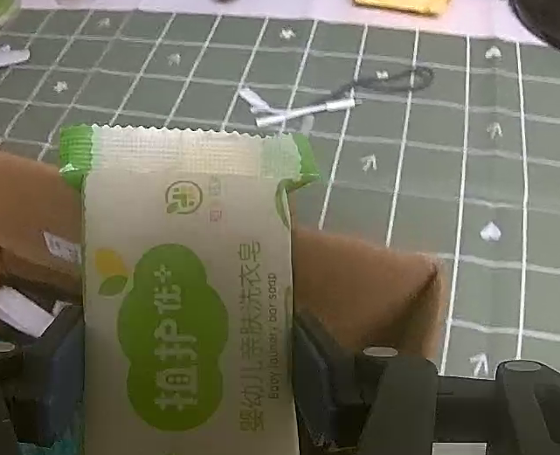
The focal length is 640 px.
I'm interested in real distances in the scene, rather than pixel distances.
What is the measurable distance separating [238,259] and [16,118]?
19.22 inches

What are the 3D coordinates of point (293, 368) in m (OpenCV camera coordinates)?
(0.003, 0.028, 0.128)

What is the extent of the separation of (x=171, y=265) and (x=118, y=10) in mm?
577

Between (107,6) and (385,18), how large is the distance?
291 millimetres

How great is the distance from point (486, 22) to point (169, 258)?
1.765 ft

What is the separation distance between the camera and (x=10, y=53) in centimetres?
60.0

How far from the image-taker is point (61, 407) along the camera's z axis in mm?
99

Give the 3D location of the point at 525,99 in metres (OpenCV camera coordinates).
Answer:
(0.208, -0.102, 0.516)

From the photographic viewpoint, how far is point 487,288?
1.366ft

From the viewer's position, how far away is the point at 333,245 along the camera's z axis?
0.855 ft

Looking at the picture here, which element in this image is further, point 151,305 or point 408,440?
point 151,305

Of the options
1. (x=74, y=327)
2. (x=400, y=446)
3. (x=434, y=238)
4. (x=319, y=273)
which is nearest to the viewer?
(x=400, y=446)

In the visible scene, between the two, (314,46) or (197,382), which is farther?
(314,46)

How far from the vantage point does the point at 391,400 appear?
3.43 inches

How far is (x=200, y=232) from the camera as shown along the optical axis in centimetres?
13.5

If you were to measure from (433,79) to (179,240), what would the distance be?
17.75 inches

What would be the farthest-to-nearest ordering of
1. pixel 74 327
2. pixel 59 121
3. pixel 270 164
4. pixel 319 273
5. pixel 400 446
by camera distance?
pixel 59 121
pixel 319 273
pixel 270 164
pixel 74 327
pixel 400 446

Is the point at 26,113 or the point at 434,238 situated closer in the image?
the point at 434,238

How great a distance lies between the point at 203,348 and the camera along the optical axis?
0.13m

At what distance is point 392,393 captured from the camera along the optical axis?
0.09 meters

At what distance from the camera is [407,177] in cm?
47.7

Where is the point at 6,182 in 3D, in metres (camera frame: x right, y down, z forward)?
(-0.130, -0.021, 0.294)

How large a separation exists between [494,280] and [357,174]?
13.0cm
